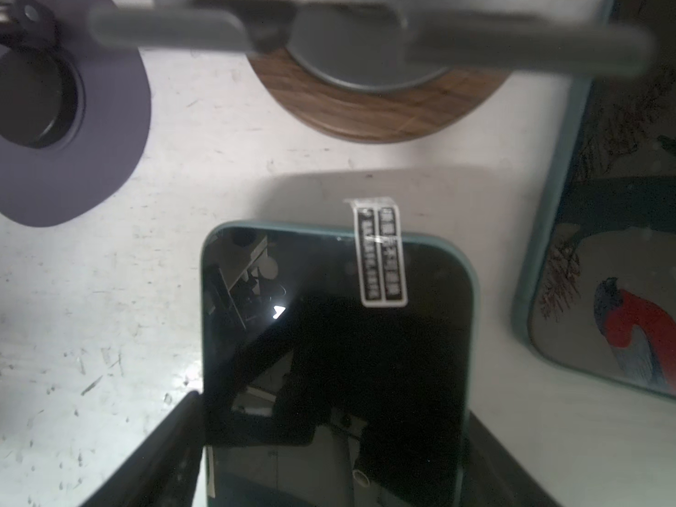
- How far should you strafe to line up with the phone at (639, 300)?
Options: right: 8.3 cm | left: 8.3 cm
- right: 8.3 cm
